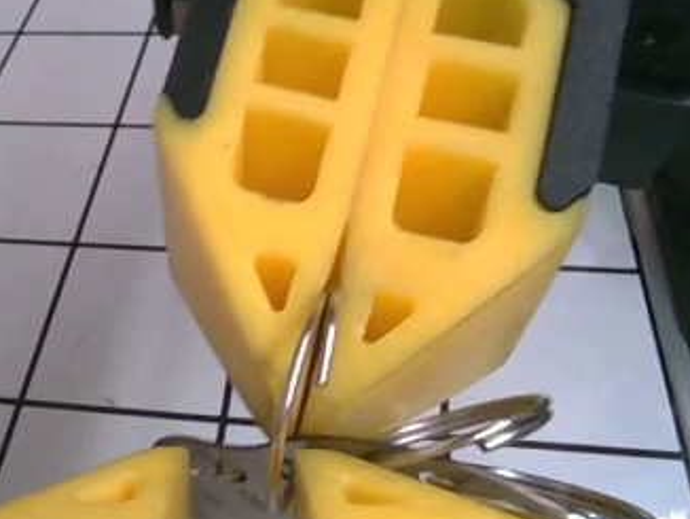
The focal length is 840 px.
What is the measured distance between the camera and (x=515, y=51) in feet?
0.33

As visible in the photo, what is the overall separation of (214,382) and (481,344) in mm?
313

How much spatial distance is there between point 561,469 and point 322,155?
0.32 m

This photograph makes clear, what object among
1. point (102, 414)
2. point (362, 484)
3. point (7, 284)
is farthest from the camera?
point (7, 284)

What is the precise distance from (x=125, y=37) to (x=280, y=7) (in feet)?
1.70

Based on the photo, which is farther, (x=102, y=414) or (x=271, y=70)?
(x=102, y=414)

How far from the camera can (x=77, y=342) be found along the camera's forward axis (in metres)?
0.42

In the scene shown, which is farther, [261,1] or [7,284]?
[7,284]

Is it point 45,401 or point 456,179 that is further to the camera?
point 45,401

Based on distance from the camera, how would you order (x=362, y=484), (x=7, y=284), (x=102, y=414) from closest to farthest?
(x=362, y=484)
(x=102, y=414)
(x=7, y=284)

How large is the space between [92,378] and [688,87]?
1.068 feet

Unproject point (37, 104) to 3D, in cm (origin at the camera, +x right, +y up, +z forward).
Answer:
(-20.5, 10.3, 53.3)

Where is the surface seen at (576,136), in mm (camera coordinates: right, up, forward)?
(26, 14, 97)

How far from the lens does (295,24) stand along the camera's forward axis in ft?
0.33

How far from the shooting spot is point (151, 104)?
532 mm

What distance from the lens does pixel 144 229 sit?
1.522 ft

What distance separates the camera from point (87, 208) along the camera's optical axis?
47.4 centimetres

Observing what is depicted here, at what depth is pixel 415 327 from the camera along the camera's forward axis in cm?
9.3

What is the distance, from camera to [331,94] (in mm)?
104

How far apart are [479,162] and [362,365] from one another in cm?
2.6

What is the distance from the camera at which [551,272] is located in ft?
0.33

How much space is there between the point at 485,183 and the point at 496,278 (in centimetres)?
1.2

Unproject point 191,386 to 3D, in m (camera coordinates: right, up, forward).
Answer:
(-0.074, -0.061, 0.402)
